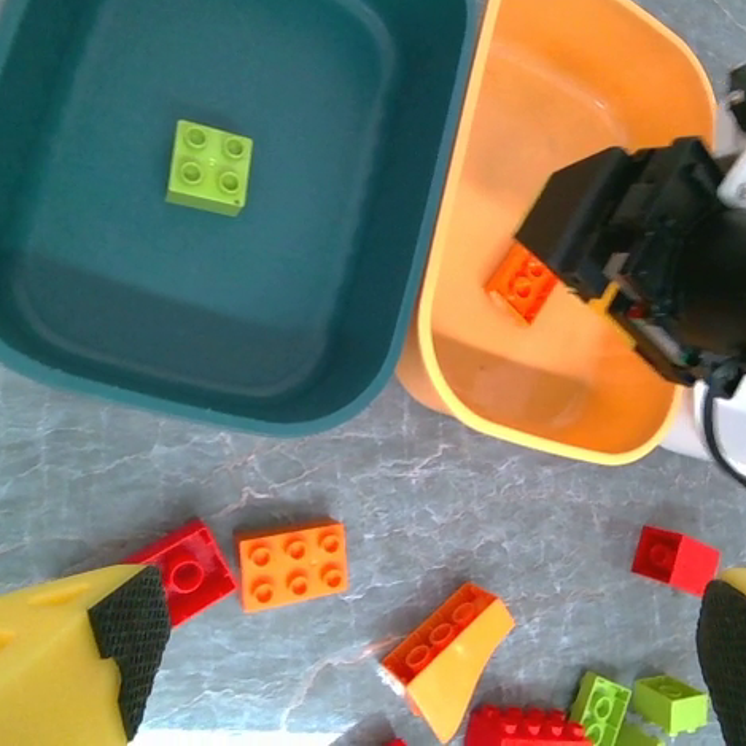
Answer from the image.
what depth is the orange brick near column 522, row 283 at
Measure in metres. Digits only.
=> 0.356
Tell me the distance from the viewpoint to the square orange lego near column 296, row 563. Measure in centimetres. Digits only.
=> 28.3
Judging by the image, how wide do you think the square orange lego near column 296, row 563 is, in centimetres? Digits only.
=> 4.7
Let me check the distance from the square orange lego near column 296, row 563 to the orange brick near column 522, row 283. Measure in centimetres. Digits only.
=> 19.2
